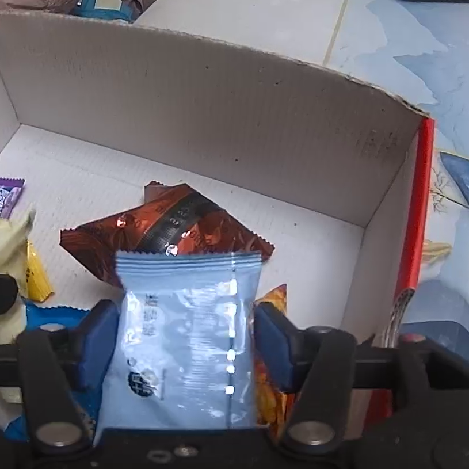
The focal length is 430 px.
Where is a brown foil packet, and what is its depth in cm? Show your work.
Location: (178, 222)
Endpoints: (62, 246), (233, 217)
Apparent span = √((233 - 62)² + (246 - 217)²) = 173 px
Physical span ≈ 8.7 cm
Distance = focal length · physical span / apparent span = 430 · 8.7 / 173 = 21.6 cm
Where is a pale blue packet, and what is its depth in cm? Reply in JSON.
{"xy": [182, 368], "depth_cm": 13.0}
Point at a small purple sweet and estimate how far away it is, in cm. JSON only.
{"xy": [2, 194], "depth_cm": 27.9}
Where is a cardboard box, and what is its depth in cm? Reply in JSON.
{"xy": [92, 110], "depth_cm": 27.6}
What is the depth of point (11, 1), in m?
0.663
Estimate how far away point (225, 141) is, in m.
0.253
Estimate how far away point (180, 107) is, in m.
0.244
